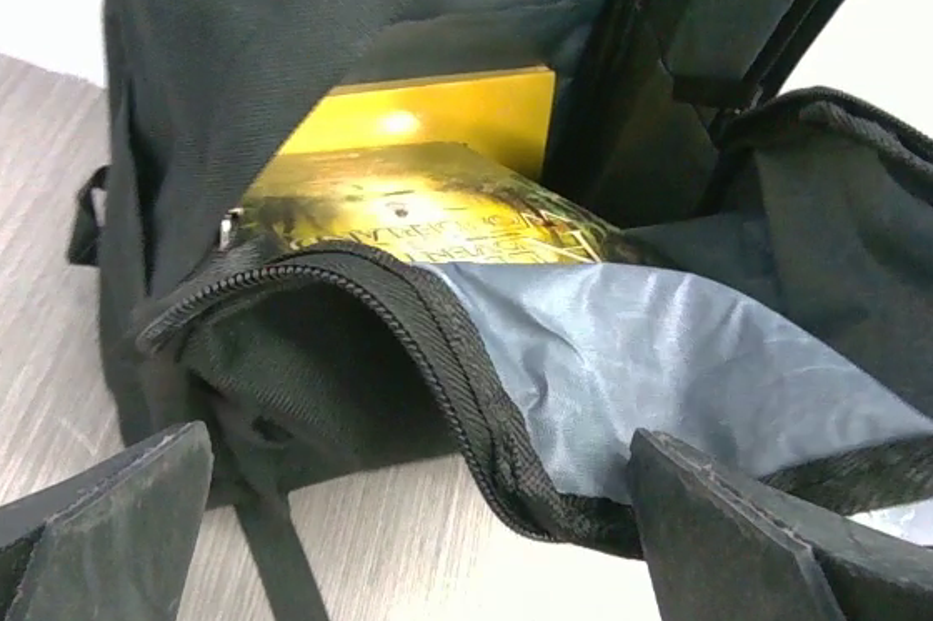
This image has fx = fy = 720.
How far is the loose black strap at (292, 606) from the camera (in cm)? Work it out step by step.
Real span ≈ 2.6 cm
Edges: (272, 613), (322, 596)
Apparent span = √((322 − 272)² + (613 − 596)²) = 53 px
Depth = focal length × real span / apparent span = 720 × 2.6 / 53 = 35.3 cm
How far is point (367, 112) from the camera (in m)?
0.36
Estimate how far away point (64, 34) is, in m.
0.49
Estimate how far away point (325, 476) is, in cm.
39.2
